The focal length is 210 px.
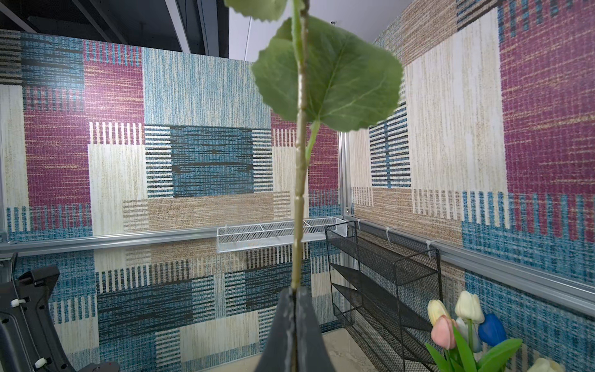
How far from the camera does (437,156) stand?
1.583ft

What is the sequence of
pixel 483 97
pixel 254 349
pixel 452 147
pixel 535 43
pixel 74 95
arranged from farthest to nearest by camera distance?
pixel 254 349, pixel 74 95, pixel 452 147, pixel 483 97, pixel 535 43

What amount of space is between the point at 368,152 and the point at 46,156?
939 millimetres

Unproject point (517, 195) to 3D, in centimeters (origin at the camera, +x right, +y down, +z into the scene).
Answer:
(38.2, 2.0, 35.7)

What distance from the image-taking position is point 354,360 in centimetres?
65.3

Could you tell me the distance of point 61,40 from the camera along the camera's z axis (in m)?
0.573

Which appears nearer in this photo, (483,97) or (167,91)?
(483,97)

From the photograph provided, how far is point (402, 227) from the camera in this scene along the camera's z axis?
1.978ft

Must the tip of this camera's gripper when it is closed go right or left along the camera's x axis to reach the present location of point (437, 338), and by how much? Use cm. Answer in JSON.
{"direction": "right", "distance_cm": 22.8}

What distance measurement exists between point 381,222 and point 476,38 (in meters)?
0.474

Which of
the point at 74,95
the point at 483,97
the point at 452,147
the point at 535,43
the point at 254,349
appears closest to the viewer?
the point at 535,43

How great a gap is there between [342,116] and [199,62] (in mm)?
757

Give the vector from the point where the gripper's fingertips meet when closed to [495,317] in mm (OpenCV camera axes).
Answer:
(315, 146, 232)

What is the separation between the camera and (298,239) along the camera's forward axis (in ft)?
0.306

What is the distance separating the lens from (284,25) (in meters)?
0.094

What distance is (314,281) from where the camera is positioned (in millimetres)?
828

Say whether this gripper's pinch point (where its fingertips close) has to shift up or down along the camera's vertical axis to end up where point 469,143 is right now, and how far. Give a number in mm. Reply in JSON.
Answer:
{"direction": "up", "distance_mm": 125}

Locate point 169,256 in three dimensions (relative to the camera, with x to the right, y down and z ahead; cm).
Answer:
(-39.9, 21.9, 66.9)

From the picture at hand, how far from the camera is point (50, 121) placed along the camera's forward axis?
1.868 ft

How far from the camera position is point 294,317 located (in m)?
0.075

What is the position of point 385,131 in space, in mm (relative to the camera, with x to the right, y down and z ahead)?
(275, -146, 632)

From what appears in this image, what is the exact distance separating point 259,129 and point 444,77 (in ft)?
1.772

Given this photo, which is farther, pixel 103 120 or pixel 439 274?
pixel 103 120

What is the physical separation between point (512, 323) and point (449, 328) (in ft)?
0.577

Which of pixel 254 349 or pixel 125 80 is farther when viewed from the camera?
pixel 254 349

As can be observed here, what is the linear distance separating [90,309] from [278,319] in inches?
33.37

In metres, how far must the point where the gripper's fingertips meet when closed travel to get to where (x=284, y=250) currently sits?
0.720
